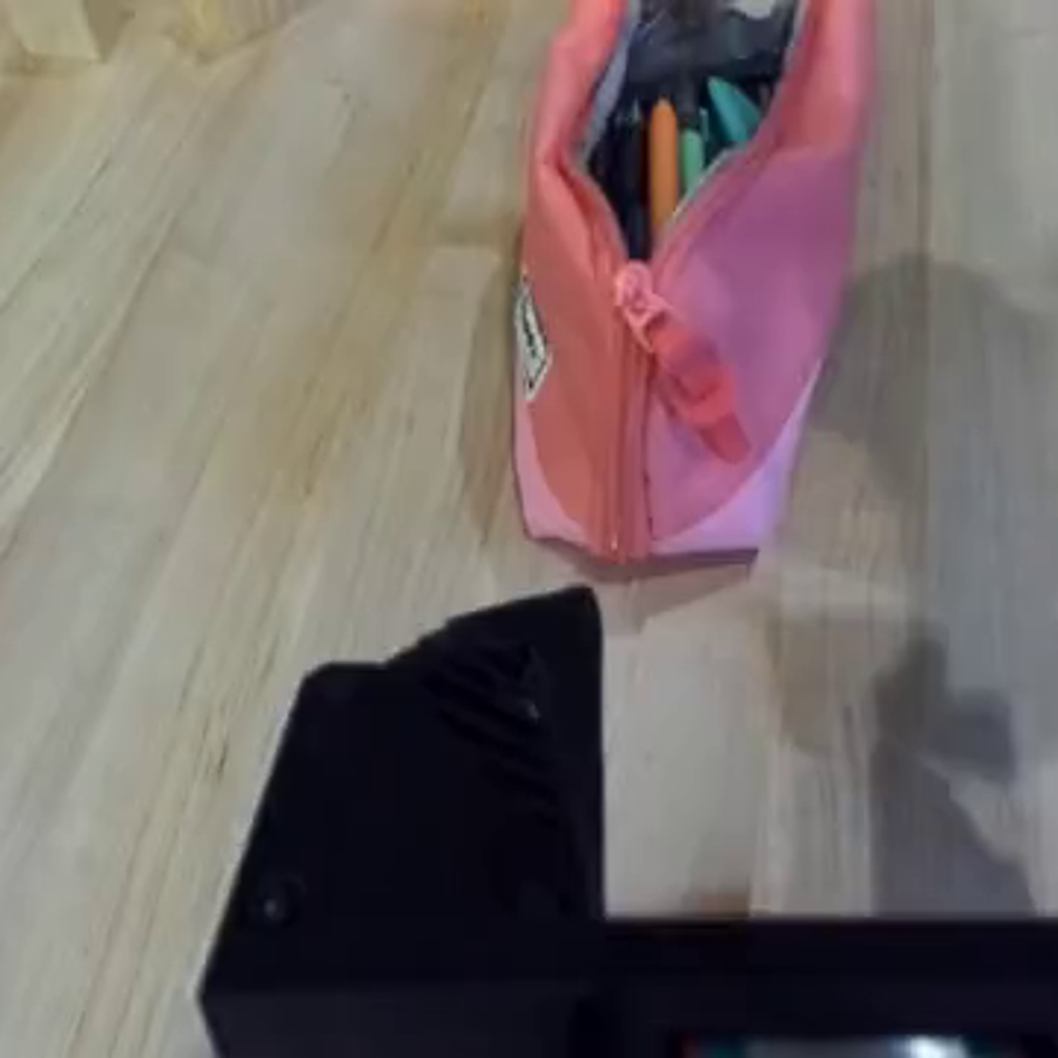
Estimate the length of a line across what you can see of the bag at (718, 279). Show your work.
True size ≈ 9.9 cm
Opposite edges: (523, 261), (842, 291)
Size in the image = sqrt((842 - 523)^2 + (291 - 261)^2) = 320 px
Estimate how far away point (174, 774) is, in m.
0.286
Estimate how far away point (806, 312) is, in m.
0.318
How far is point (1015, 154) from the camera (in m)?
0.440
